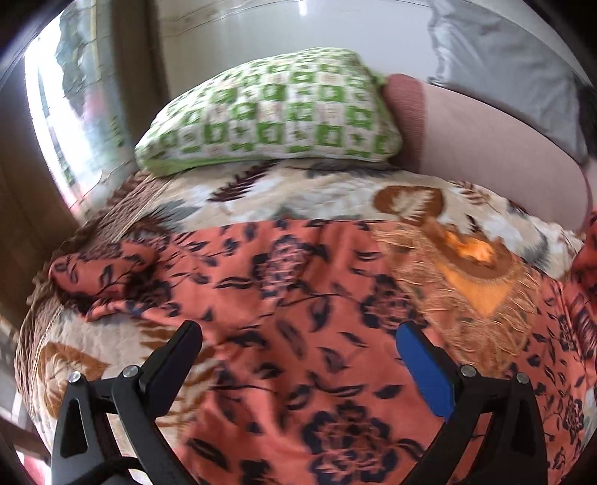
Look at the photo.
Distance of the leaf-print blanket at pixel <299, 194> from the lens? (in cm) 33.0 cm.
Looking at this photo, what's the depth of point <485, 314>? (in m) 0.186 m.
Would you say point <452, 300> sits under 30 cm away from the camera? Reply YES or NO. YES.
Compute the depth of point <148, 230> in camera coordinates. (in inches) 12.0 in.
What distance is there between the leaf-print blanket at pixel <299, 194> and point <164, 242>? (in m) 0.205 m.
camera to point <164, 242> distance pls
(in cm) 27.3 cm.
